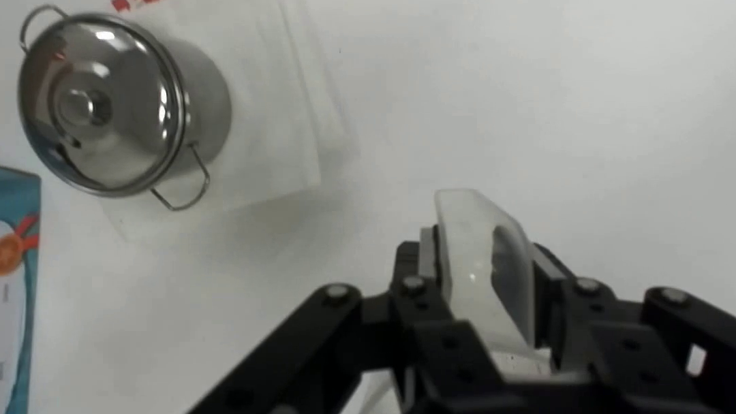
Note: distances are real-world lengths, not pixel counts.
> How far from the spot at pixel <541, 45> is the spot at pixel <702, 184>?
126 millimeters
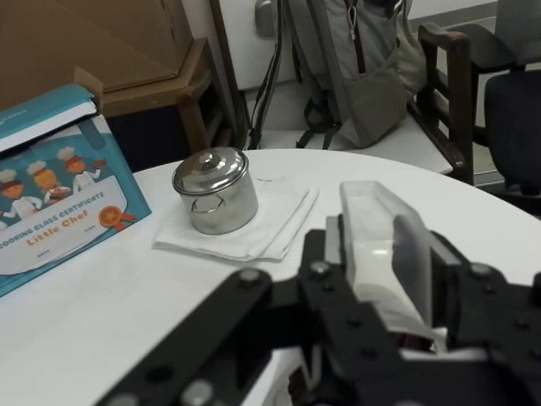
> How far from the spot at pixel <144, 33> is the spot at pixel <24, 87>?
321 millimeters
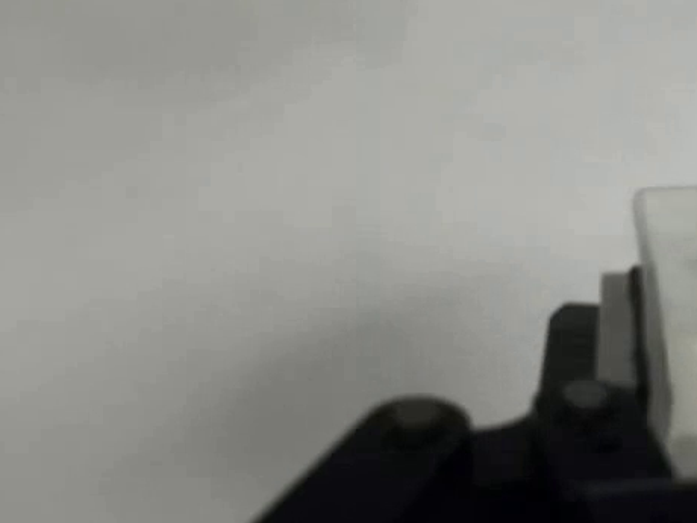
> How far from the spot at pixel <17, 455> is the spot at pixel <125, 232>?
76 millimeters
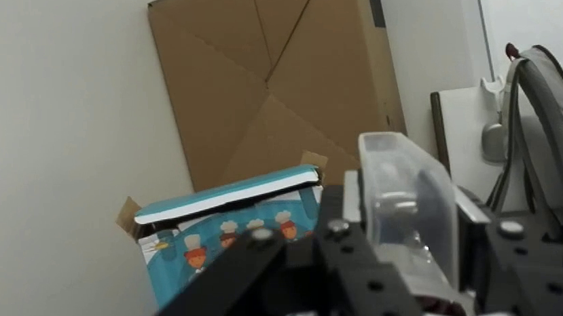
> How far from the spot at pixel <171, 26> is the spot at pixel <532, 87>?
867 millimeters
